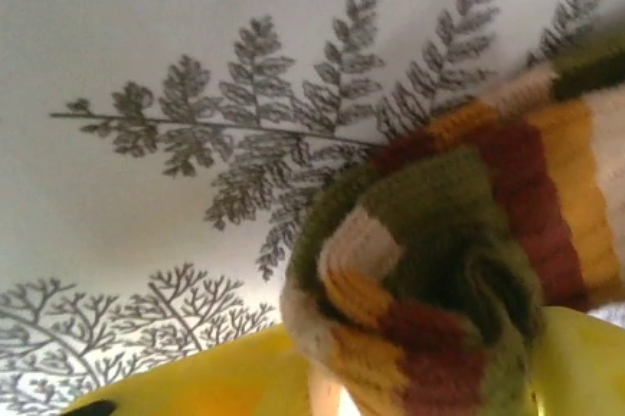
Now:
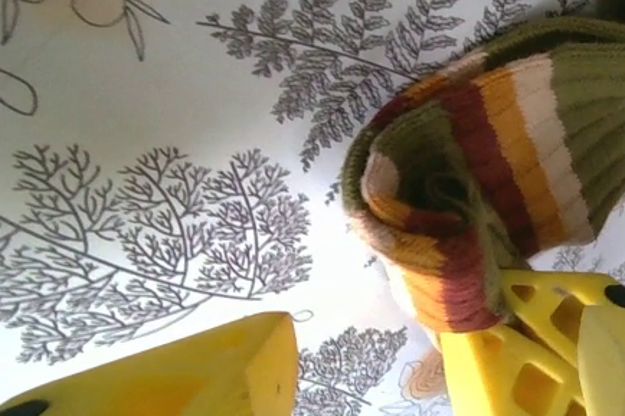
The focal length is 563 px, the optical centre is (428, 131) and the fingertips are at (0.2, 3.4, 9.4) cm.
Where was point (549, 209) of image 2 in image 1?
[609, 271]
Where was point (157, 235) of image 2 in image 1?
[50, 378]
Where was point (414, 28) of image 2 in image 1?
[420, 89]
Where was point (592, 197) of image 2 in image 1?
out of view
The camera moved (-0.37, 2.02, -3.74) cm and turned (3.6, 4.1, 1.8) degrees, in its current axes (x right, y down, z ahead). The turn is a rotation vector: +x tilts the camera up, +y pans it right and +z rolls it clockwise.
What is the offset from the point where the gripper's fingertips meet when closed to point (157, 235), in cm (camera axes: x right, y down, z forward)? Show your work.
Same point in image 1: (50, 378)
Lens distortion: small
Without the rotation = (50, 378) rotated by (-3.6, -4.1, -1.8) degrees = (-16, 450)
Shift in y = 450 - 235 = 215 px
Pixels from centre = 450 - 131 = 319 px
Depth = (focal length * move down - pixels from centre * move ahead) / shift = (563 * 2.02 - 319 * (-3.74)) / 215 = (1137.26 - (-1193.06)) / 215 = 2330.32 / 215 = 10.8 cm
Right of the camera = (x - centre x) * depth / focal length = (157 - 428) * 10.8 / 563 = -5.2 cm
Down from the camera = (y - centre y) * depth / focal length = (235 - 131) * 10.8 / 563 = 2.0 cm
Offset = (right, down, depth) - fingertips = (-5.2, 2.0, 10.8) - (0.2, 3.4, 9.4) = (-5.4, -1.4, 1.4) cm
Is that point where the fingertips would close? no
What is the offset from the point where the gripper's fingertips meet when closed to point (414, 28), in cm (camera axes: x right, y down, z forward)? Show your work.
Same point in image 1: (420, 89)
Lens distortion: small
Without the rotation = (420, 89) rotated by (-3.6, -4.1, -1.8) degrees = (379, 125)
Shift in y = 125 - 28 = 97 px
Pixels from centre = 125 - 131 = -6 px
Depth = (focal length * move down - pixels from centre * move ahead) / shift = (563 * 2.02 - (-6) * (-3.74)) / 97 = (1137.26 - 22.44) / 97 = 1114.82 / 97 = 11.5 cm
Right of the camera = (x - centre x) * depth / focal length = (414 - 428) * 11.5 / 563 = -0.3 cm
Down from the camera = (y - centre y) * depth / focal length = (28 - 131) * 11.5 / 563 = -2.1 cm
Offset = (right, down, depth) - fingertips = (-0.3, -2.1, 11.5) - (0.2, 3.4, 9.4) = (-0.5, -5.5, 2.1) cm
Is that point where the fingertips would close? no
